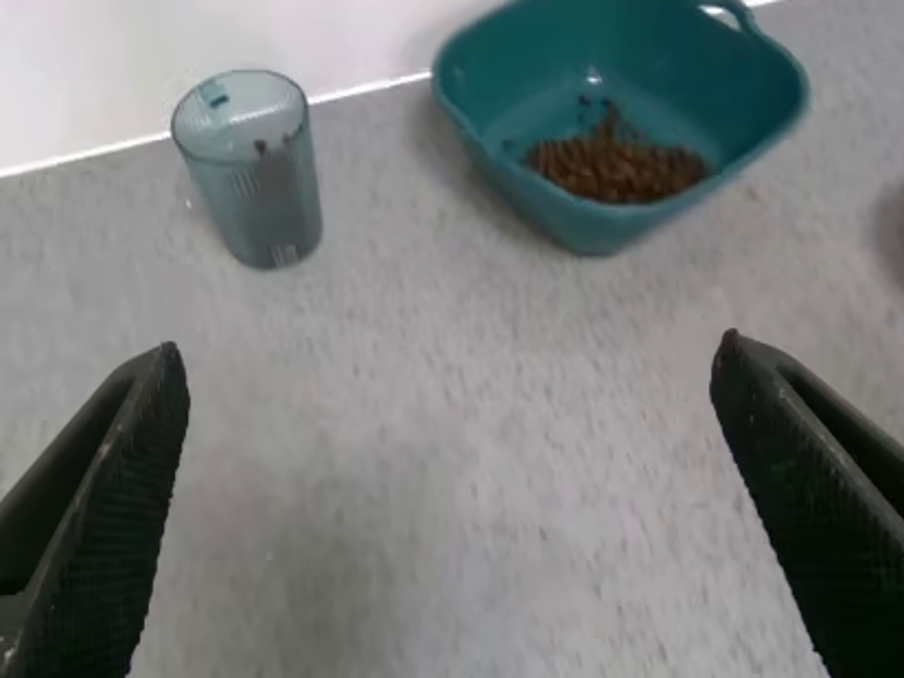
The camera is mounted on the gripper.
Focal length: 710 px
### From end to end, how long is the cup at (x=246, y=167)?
128 millimetres

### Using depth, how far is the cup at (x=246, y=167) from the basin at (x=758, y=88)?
346 millimetres

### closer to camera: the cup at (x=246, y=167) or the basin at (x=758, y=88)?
The cup

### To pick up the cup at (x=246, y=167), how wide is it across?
75 millimetres

